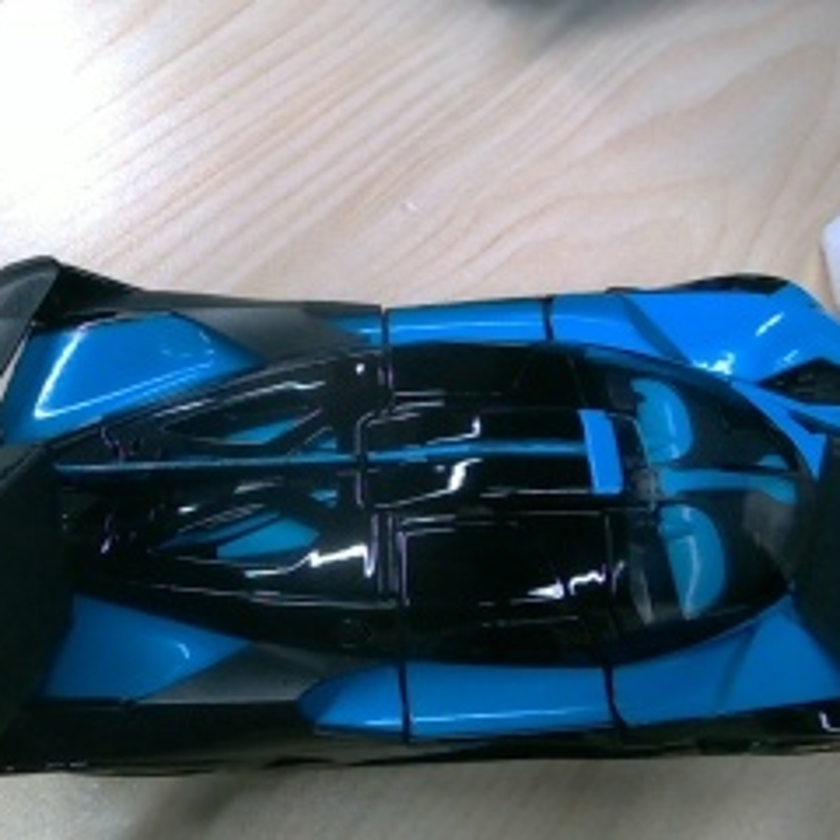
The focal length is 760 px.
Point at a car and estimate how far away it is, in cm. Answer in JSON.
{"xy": [435, 540], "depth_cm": 8.5}
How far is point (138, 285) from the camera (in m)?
0.151
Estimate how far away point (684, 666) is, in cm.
9.1
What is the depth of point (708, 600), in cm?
9.4
